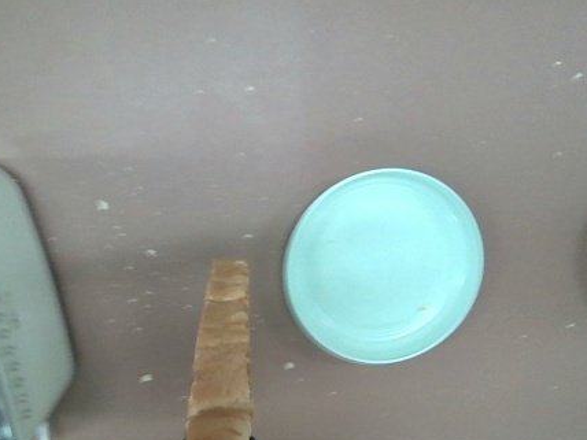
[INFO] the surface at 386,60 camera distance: 20.9 inches
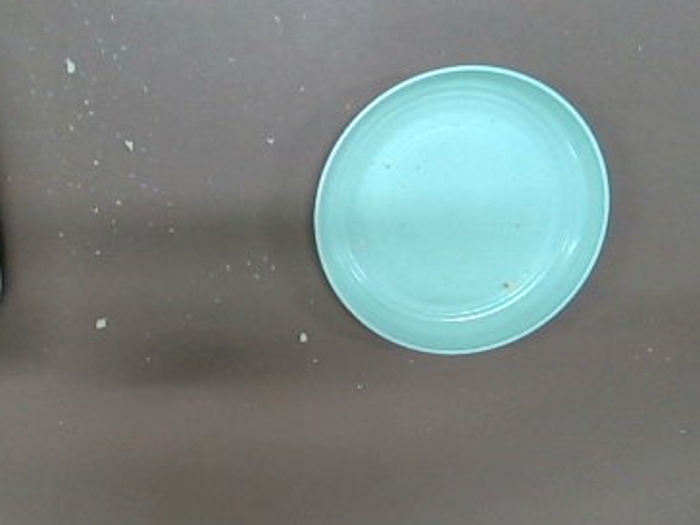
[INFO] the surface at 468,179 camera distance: 20.9 inches
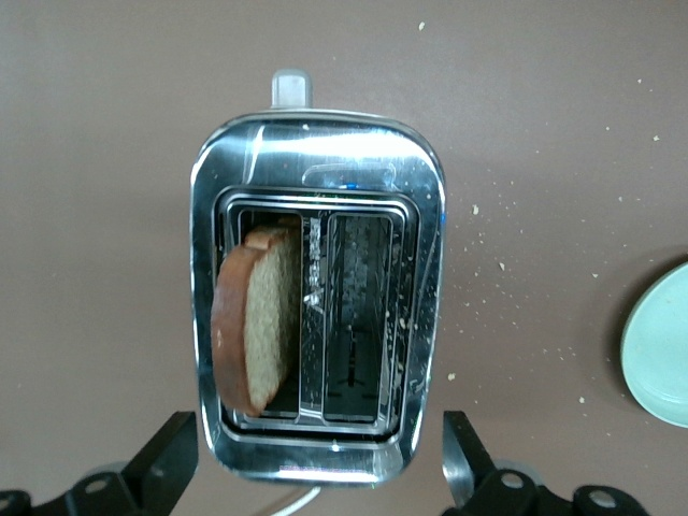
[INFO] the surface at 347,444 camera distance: 10.8 inches
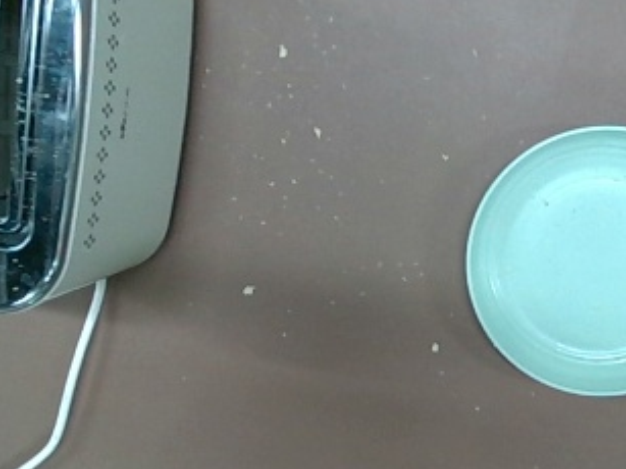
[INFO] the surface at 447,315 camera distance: 23.6 inches
